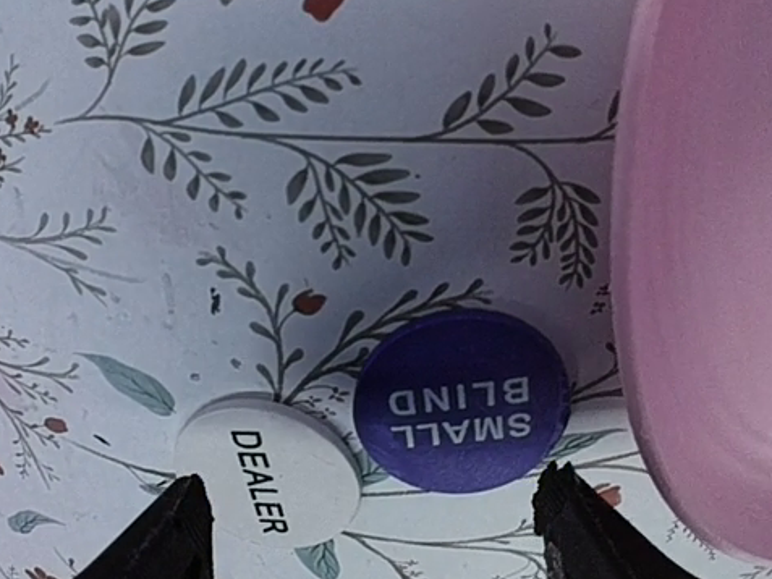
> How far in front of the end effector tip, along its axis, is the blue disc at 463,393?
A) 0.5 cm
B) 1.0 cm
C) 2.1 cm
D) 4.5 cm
C
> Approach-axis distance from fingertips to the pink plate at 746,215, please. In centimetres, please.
2.0 cm
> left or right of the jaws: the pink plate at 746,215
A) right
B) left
A
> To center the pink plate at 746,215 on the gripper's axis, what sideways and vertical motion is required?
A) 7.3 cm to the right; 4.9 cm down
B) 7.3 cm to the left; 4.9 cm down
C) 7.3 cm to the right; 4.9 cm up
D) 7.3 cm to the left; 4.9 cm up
C
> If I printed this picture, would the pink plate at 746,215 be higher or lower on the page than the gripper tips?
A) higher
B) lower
A
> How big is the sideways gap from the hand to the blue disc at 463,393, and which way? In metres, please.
0.019 m to the right
